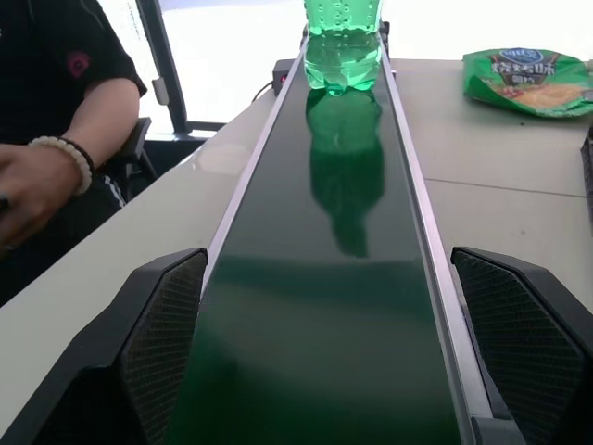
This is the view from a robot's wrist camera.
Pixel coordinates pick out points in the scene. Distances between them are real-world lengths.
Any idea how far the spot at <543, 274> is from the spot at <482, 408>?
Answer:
0.041 m
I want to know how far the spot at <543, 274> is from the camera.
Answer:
0.074 m
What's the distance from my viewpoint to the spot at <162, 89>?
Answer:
1.002 m
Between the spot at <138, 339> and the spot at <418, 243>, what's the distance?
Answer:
0.111 m
